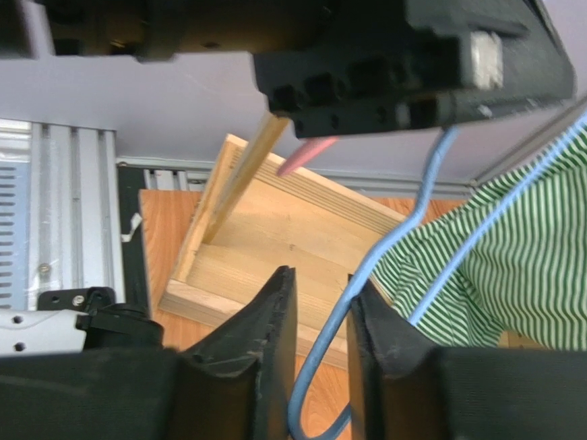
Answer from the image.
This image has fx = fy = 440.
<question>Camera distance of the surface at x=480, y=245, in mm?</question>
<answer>619 mm from the camera.</answer>
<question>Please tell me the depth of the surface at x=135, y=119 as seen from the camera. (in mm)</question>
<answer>Its depth is about 564 mm.</answer>
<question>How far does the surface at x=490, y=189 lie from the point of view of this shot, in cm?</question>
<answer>The surface at x=490, y=189 sits about 61.7 cm away.</answer>
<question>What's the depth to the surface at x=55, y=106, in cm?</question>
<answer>Close to 51.8 cm.</answer>
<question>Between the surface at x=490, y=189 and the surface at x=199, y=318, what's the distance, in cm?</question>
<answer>Around 44.0 cm, point to point.</answer>
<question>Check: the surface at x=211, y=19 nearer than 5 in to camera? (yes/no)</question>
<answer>yes</answer>
